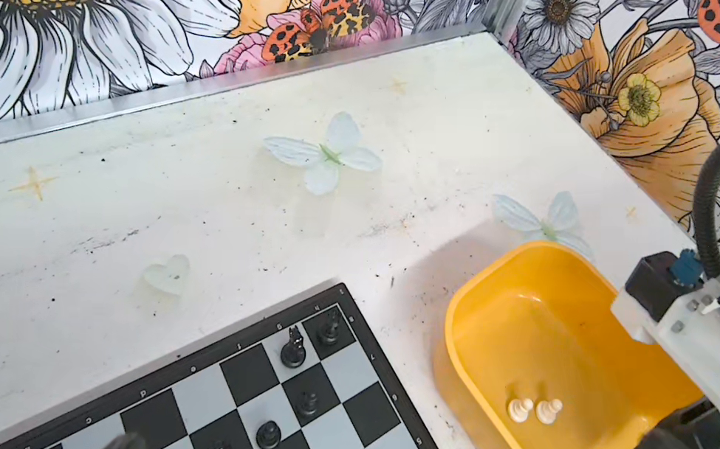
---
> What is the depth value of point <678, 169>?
around 0.62m
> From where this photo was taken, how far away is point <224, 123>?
around 0.51m
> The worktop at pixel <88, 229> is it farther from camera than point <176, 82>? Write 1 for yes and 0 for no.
0
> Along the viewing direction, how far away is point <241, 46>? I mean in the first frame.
around 0.56m
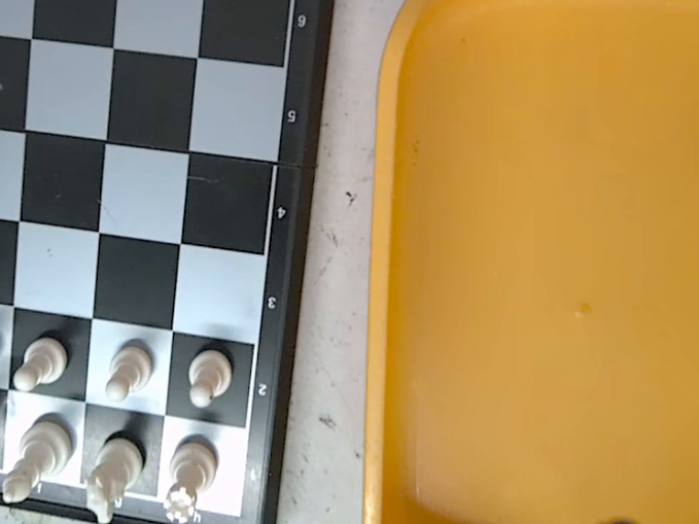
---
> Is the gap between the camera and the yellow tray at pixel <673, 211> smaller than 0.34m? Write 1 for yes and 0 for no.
1
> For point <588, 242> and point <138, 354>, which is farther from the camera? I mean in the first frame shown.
point <588, 242>
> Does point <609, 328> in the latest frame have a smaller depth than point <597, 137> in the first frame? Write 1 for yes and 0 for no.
1
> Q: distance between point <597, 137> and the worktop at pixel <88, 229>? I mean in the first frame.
around 0.64m
